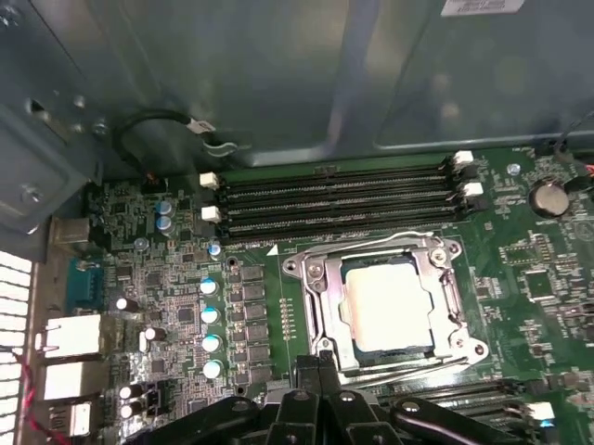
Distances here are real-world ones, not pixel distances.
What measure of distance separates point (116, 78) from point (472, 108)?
0.173m

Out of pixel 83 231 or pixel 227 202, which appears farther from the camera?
pixel 227 202

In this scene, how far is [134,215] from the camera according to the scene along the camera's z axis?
21.1cm

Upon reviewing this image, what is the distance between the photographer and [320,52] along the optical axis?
0.482 ft

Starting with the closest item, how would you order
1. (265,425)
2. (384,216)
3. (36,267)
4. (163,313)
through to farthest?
1. (265,425)
2. (36,267)
3. (163,313)
4. (384,216)

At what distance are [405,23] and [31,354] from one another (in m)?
0.201

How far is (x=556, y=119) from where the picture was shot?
0.703 feet

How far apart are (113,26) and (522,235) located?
0.230 m

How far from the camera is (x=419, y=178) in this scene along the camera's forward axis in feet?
0.734

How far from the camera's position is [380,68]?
0.519 ft

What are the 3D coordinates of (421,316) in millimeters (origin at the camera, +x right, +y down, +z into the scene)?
(66, 47, 191)

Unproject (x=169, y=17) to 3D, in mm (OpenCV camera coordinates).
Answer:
(-43, -72, 125)

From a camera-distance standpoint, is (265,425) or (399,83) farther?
(399,83)

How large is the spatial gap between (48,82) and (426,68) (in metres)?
0.152

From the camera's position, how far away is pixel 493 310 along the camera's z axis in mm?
201

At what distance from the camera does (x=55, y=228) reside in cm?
17.9

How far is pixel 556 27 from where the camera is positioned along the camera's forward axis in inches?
5.75

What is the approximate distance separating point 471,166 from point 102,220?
214 millimetres

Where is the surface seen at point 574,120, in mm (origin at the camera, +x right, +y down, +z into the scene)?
(168, -63, 219)

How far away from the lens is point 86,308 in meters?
0.189

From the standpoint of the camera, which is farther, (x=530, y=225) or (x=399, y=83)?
(x=530, y=225)

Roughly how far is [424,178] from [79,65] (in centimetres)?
18.4

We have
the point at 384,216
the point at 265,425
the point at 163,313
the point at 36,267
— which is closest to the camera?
the point at 265,425
